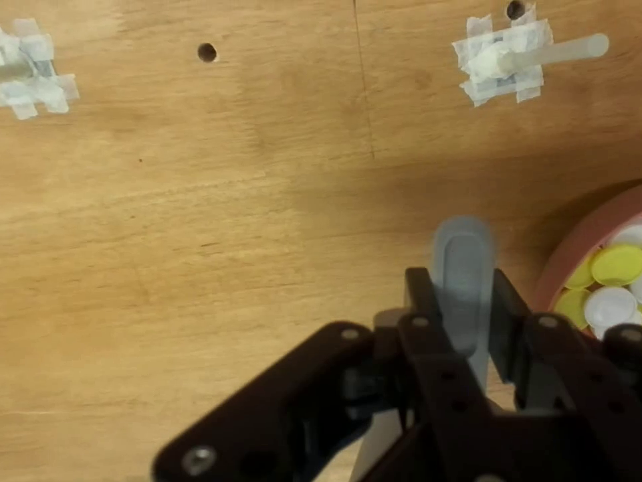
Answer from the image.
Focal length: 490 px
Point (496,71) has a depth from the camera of 0.25 m.
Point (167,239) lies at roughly 0.32 m from the camera.
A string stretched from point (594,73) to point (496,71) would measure 0.05 m.
